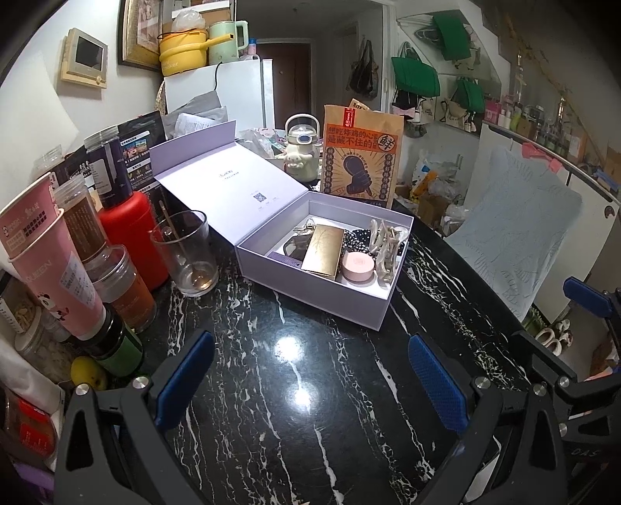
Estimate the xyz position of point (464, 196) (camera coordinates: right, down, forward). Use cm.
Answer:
(133.6, -57.3, 169.1)

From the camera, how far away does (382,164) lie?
41.8 cm

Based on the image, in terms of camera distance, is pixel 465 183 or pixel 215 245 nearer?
pixel 215 245

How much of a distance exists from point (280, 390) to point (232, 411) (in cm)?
5.8

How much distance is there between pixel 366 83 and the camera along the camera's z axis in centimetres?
172.7

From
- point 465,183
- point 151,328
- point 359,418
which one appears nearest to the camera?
point 359,418

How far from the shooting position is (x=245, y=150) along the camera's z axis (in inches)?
18.85

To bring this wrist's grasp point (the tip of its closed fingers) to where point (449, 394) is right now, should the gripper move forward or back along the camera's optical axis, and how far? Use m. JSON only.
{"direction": "back", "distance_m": 0.066}

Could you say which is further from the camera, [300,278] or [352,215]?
[352,215]

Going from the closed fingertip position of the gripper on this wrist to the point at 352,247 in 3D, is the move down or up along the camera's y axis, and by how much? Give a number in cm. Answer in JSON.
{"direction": "up", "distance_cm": 6.0}

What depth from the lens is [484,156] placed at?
125.6 cm

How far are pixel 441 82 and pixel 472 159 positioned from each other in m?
0.842

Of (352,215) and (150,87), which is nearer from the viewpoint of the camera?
(352,215)

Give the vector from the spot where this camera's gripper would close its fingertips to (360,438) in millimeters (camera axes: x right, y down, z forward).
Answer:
(51, 141, 57)

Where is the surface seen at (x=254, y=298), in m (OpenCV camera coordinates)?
(-0.080, 0.052, 0.335)

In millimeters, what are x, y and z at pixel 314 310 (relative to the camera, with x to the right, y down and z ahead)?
(7, 64, 319)

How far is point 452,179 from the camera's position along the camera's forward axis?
187.8 centimetres

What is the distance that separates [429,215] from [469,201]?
370 mm

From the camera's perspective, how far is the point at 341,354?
0.266 m

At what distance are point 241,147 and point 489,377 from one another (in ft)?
2.043

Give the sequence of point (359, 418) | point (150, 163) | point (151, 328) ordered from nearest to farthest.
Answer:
point (359, 418)
point (151, 328)
point (150, 163)

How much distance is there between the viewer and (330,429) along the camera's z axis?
0.197 meters

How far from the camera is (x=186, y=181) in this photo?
36.2 cm

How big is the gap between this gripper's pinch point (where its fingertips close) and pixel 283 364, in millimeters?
154

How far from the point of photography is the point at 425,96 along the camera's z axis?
1.483 meters

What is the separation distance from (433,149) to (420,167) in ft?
1.078

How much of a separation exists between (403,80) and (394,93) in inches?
7.53
